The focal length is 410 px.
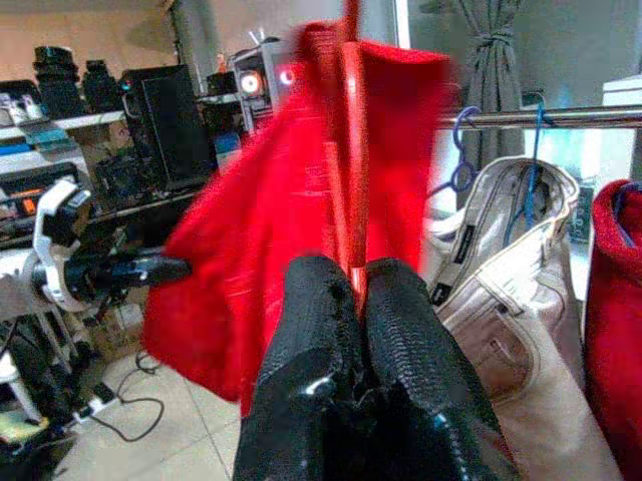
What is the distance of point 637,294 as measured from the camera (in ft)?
1.25

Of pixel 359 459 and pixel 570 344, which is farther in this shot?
pixel 570 344

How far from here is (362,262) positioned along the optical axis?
8.7cm

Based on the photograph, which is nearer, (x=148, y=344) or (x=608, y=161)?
(x=148, y=344)

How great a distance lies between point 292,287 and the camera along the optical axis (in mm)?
77

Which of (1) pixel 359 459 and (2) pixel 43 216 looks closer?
(1) pixel 359 459

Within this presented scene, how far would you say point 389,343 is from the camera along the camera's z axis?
0.06 metres

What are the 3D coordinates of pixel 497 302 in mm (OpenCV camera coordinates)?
(164, 62, 379)

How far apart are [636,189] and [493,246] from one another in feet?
0.57

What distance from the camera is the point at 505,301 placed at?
0.37 m

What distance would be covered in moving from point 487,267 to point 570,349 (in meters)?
0.14

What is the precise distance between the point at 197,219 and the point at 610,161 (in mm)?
908

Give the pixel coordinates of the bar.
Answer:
[352, 179]

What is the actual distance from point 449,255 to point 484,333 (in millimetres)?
184

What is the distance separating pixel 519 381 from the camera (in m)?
0.38

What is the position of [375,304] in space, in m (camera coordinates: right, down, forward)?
(0.010, 0.012, 0.074)

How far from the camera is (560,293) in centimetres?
40.2

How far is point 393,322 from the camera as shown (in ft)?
0.22
